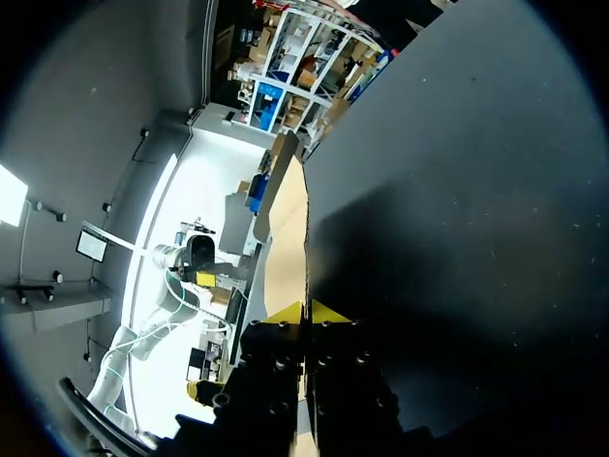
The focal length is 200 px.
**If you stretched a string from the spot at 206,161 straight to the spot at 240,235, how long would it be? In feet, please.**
5.2 feet.

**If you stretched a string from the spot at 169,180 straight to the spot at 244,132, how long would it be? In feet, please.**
5.3 feet.

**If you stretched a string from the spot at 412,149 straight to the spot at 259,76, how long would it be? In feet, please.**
9.5 feet.

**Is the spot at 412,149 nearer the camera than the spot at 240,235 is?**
Yes.

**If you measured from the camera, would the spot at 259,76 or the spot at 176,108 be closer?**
The spot at 259,76.

